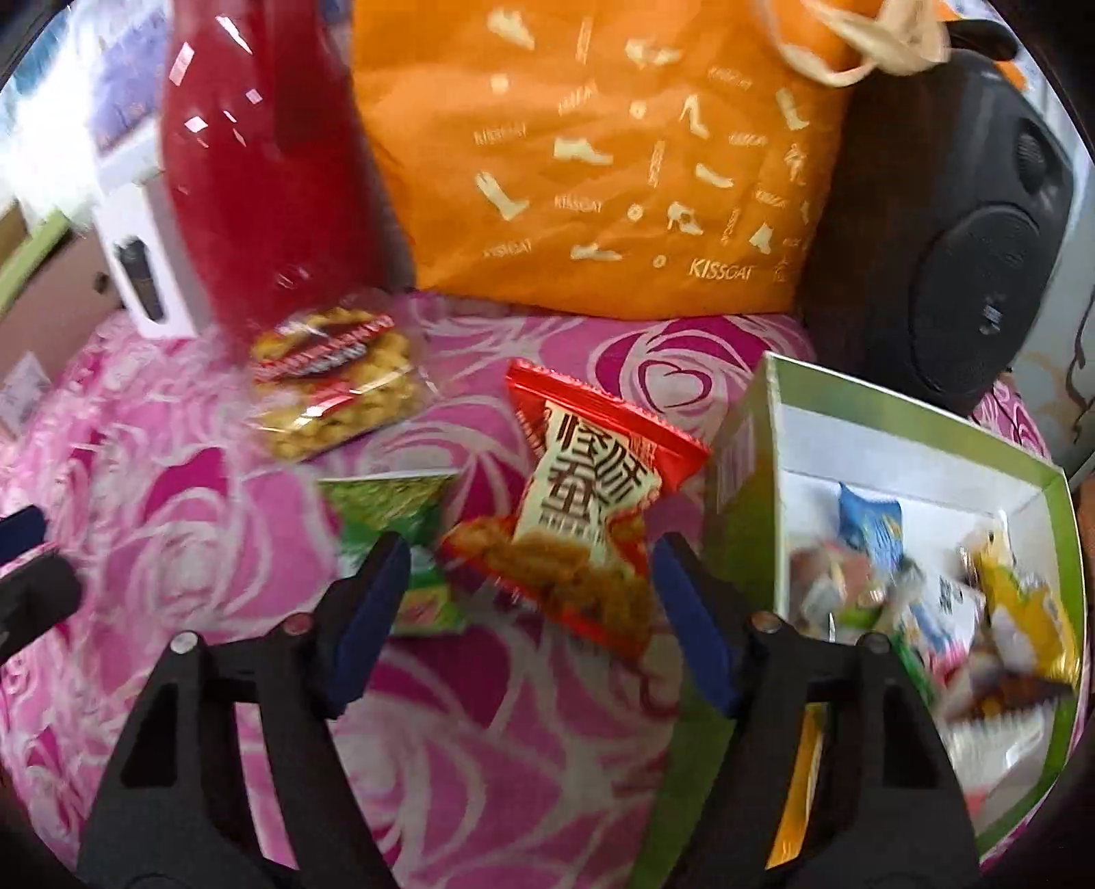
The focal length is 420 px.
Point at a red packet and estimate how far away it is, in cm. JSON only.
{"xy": [572, 550], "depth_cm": 12.8}
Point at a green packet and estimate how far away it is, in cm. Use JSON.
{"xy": [389, 501], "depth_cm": 14.1}
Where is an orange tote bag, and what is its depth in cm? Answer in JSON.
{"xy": [617, 158], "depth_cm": 15.6}
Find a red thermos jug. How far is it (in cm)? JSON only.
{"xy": [260, 130], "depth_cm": 13.3}
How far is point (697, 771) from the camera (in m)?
0.089
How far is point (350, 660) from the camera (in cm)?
6.9
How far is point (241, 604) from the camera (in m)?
0.130
